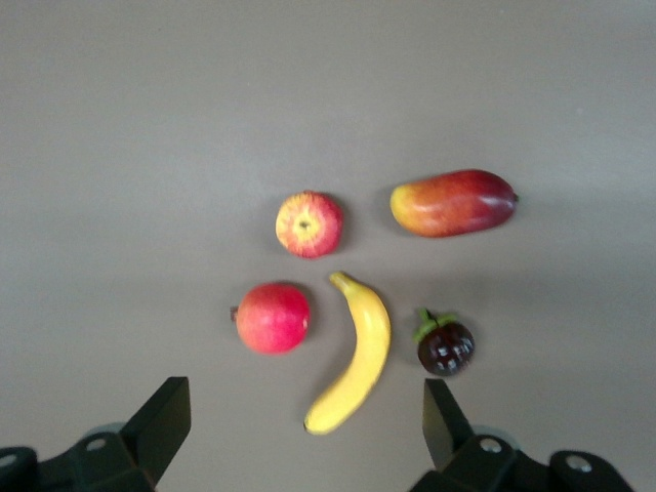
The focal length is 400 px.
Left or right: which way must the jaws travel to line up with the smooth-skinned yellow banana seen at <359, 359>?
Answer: Right
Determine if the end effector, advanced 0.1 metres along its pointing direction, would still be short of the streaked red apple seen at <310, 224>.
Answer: Yes
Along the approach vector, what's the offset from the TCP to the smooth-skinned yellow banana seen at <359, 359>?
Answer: 26.6 centimetres
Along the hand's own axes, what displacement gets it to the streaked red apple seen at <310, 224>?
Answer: Left 1.1 centimetres, up 6.7 centimetres, forward 23.6 centimetres
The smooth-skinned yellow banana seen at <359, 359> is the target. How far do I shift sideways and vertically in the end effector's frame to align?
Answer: Right 4.0 centimetres, down 8.1 centimetres
